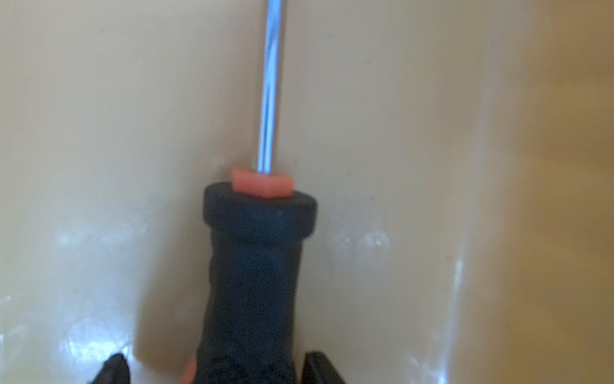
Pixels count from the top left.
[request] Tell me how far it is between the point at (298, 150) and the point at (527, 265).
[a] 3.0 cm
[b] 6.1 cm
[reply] b
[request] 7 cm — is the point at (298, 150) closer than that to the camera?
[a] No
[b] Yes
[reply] a
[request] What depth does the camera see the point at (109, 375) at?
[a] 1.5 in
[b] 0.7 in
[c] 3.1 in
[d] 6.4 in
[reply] c
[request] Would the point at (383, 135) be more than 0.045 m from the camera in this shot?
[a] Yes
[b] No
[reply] a
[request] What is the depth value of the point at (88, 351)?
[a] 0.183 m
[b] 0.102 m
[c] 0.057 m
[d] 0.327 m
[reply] b
